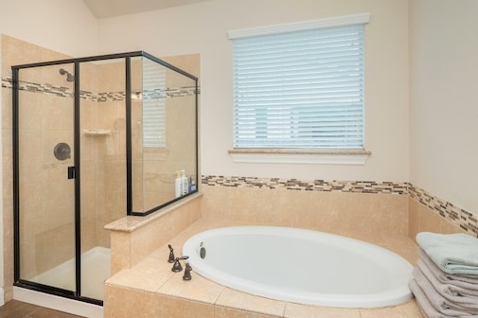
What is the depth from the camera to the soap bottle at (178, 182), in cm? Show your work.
Edges: (178, 171), (178, 197)
Actual span across the line of sight ≈ 22.7 cm
Apparent span = 197 - 171 = 26 px
Focal length ≈ 250 px
Depth = focal length × actual span / apparent span = 250 × 22.7 / 26 = 218.3 cm
